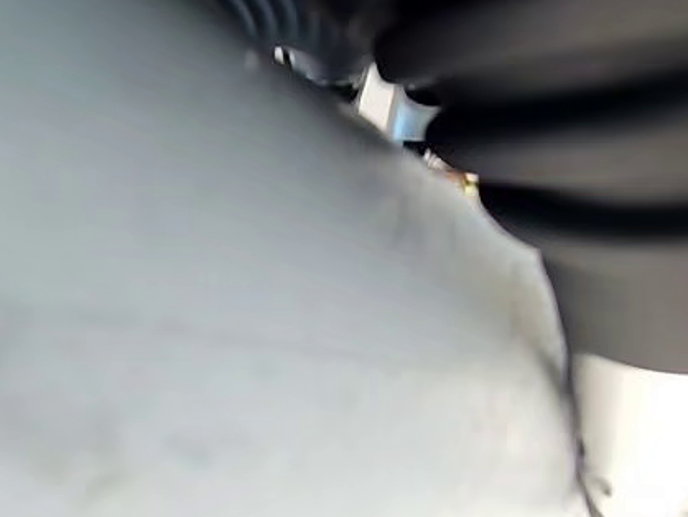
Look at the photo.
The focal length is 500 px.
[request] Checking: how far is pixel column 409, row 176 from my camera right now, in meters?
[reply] roughly 0.071 meters
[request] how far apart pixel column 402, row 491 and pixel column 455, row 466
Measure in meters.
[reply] roughly 0.010 meters
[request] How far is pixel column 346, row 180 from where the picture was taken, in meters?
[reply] roughly 0.063 meters
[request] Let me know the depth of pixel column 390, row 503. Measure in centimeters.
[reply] roughly 6.7 centimeters
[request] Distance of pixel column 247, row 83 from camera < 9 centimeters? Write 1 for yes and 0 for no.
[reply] 1
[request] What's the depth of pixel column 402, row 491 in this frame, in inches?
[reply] roughly 2.7 inches
